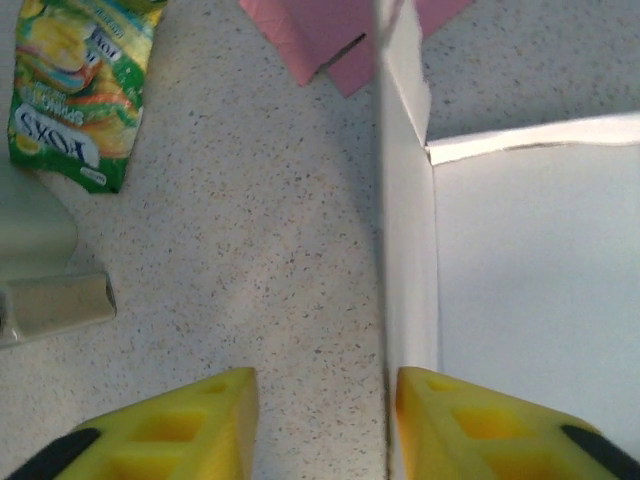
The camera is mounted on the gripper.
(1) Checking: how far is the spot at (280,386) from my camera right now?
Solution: about 28.8 cm
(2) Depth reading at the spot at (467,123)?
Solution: about 24.8 cm
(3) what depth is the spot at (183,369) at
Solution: about 31.2 cm
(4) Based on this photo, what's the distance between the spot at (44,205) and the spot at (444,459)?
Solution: about 37.5 cm
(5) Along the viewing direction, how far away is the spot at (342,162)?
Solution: about 27.2 cm
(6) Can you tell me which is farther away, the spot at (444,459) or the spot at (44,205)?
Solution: the spot at (44,205)
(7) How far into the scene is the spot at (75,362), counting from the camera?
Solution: about 34.5 cm
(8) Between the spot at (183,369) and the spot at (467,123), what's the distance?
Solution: about 27.7 cm
